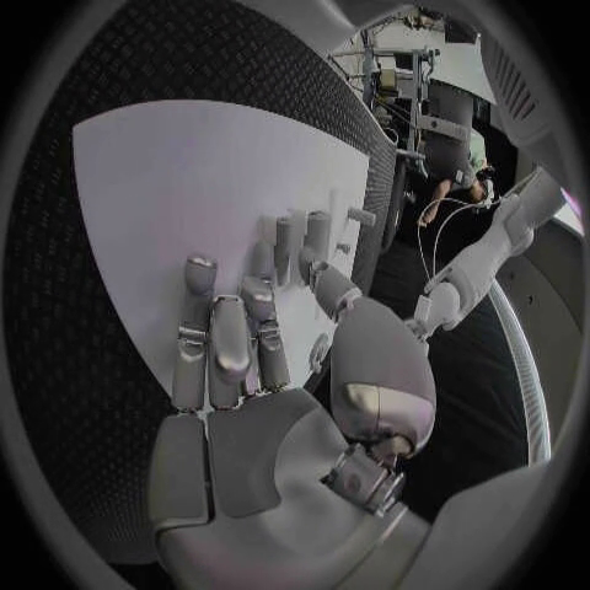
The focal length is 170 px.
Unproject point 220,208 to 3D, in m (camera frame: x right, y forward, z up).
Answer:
(-0.047, 0.100, 0.046)

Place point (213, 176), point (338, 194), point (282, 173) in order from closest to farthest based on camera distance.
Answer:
1. point (213, 176)
2. point (282, 173)
3. point (338, 194)

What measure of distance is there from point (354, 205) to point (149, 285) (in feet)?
0.998

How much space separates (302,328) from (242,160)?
204 millimetres

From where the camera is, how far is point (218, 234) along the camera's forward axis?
10.6 cm

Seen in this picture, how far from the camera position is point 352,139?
20.3 centimetres

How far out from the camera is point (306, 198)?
163 millimetres

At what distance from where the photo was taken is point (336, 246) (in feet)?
0.801

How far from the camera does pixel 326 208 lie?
19.5cm

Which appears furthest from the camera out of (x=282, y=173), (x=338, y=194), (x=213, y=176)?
(x=338, y=194)

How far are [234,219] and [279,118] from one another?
0.078m

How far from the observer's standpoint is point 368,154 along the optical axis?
0.876 feet

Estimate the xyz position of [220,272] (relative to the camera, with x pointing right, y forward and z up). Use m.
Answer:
(-0.052, 0.117, 0.013)

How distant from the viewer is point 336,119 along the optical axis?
16.0cm

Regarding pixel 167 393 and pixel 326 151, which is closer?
pixel 167 393

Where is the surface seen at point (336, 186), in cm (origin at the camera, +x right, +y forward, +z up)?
(6.2, 19.9, 11.6)

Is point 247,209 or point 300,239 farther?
point 300,239

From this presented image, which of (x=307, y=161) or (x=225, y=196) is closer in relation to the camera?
(x=225, y=196)

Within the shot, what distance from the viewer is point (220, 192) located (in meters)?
0.096

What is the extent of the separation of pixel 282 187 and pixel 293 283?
8.8cm

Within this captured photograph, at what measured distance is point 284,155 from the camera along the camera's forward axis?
0.123 metres

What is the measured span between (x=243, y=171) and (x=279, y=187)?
3.8 centimetres

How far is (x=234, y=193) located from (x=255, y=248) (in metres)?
0.042
